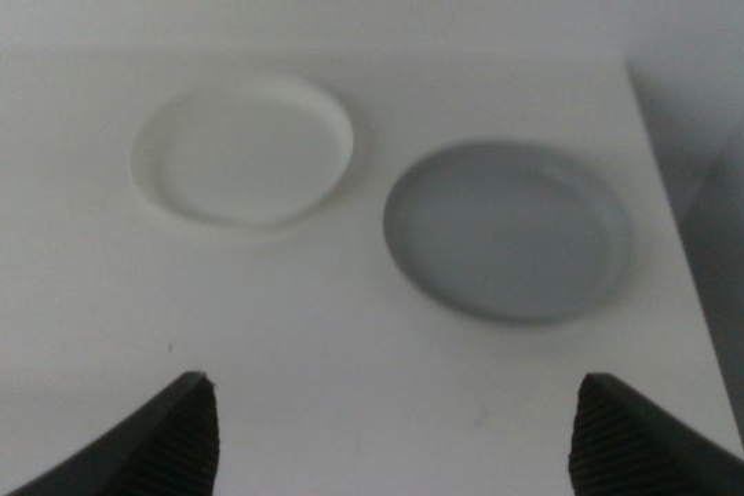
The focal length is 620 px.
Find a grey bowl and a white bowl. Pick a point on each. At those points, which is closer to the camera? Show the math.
Grey bowl: at (509, 226), depth ≈ 48.9 cm
White bowl: at (243, 149), depth ≈ 55.9 cm
Depths: 48.9 < 55.9
Answer: grey bowl
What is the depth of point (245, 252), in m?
0.487
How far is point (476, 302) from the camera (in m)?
0.448
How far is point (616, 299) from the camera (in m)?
0.445
